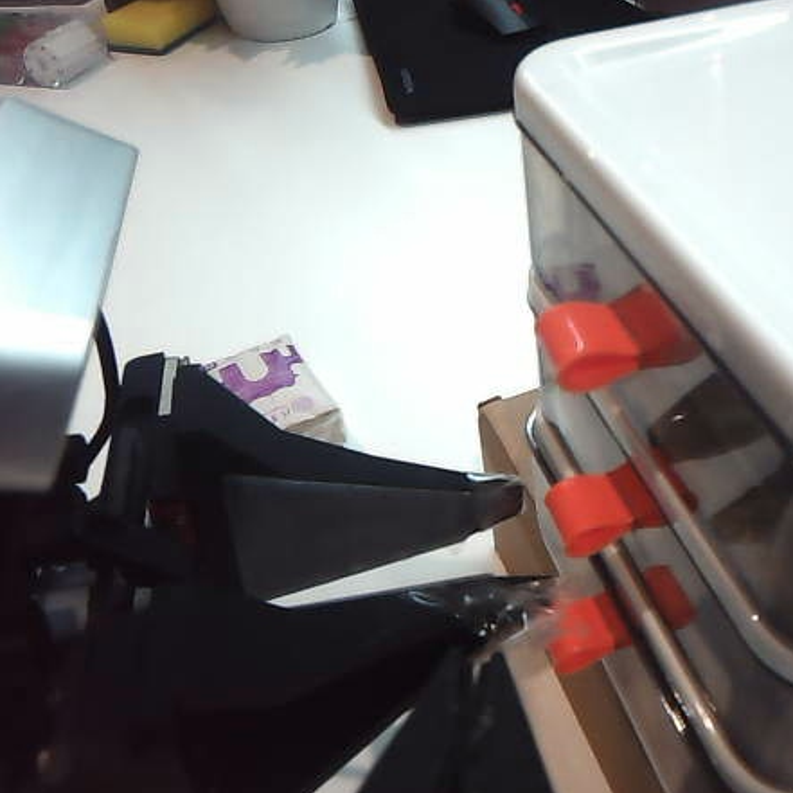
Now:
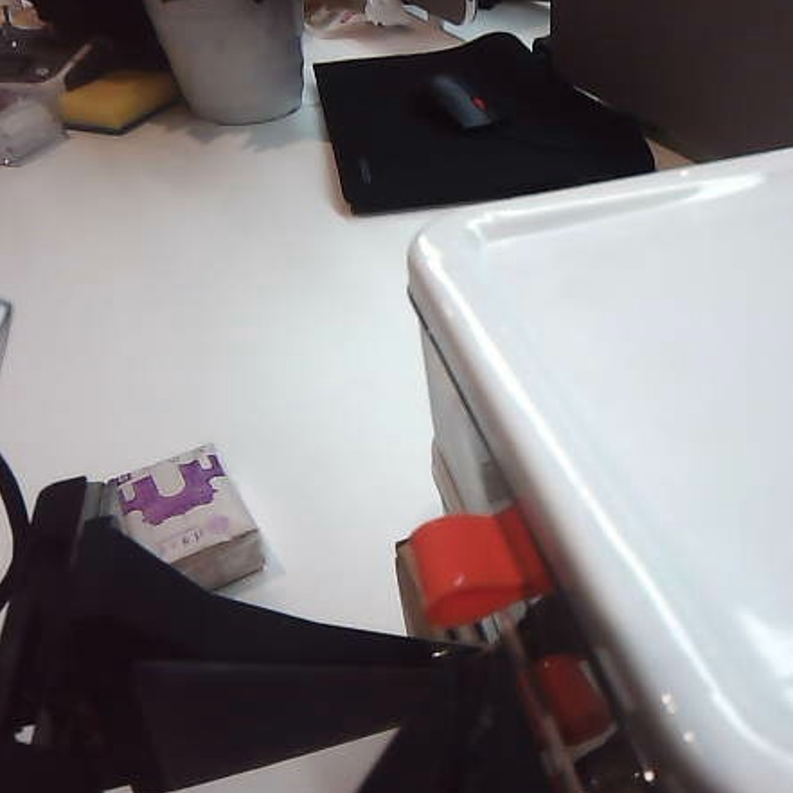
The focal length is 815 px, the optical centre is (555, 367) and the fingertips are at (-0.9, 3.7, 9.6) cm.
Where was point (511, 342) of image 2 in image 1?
[616, 145]
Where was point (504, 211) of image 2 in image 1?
[595, 44]
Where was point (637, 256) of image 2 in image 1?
[723, 72]
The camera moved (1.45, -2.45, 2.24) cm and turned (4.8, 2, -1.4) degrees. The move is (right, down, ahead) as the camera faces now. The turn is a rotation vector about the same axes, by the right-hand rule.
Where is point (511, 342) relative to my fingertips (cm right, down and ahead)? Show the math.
In image 1: (616, 145)
Lens distortion: small
With the camera's turn undone = (616, 145) rotated by (-4.8, -2, 1.4) degrees = (591, 218)
Shift in y = 218 - 342 = -124 px
Pixels from centre = 218 - 367 = -149 px
Depth = (focal length × move down - pixels from centre × move ahead) / shift = (815 × (-2.45) - (-149) × 2.24) / (-124) = (-1996.75 - (-333.76)) / (-124) = -1662.99 / (-124) = 13.4 cm
Right of the camera = (x - centre x) × depth / focal length = (511 - 555) × 13.4 / 815 = -0.7 cm
Down from the camera = (y - centre y) × depth / focal length = (342 - 367) × 13.4 / 815 = -0.4 cm
Offset = (right, down, depth) - fingertips = (-0.7, -0.4, 13.4) - (-0.9, 3.7, 9.6) = (0.2, -4.1, 3.8) cm
Would the fingertips close on that exact spot? no
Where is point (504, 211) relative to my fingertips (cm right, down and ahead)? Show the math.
In image 1: (595, 44)
Lens distortion: small
With the camera's turn undone = (595, 44) rotated by (-4.8, -2, 1.4) degrees = (573, 122)
Shift in y = 122 - 211 = -89 px
Pixels from centre = 122 - 367 = -245 px
Depth = (focal length × move down - pixels from centre × move ahead) / shift = (815 × (-2.45) - (-245) × 2.24) / (-89) = (-1996.75 - (-548.8)) / (-89) = -1447.95 / (-89) = 16.3 cm
Right of the camera = (x - centre x) × depth / focal length = (504 - 555) × 16.3 / 815 = -1.0 cm
Down from the camera = (y - centre y) × depth / focal length = (211 - 367) × 16.3 / 815 = -3.1 cm
Offset = (right, down, depth) - fingertips = (-1.0, -3.1, 16.3) - (-0.9, 3.7, 9.6) = (-0.1, -6.8, 6.7) cm
Would the fingertips close on that exact spot? no
